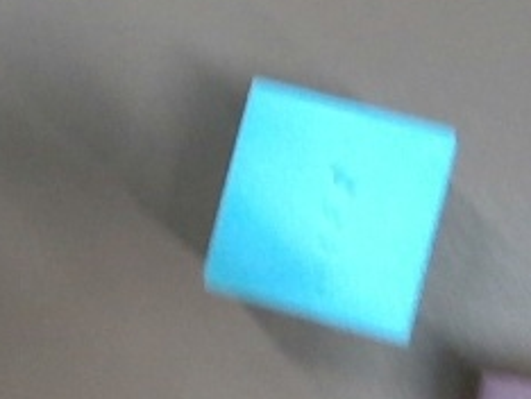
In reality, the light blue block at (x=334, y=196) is 5.8 cm wide.
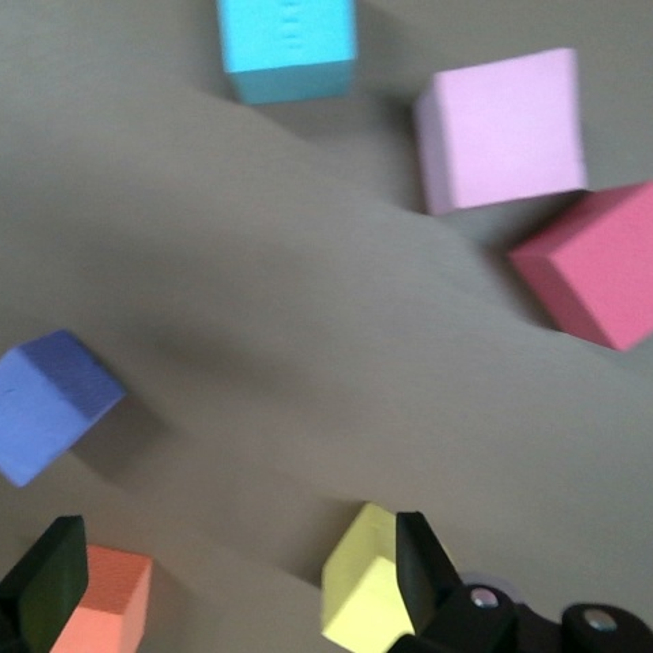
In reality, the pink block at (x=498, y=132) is 7.8 cm wide.
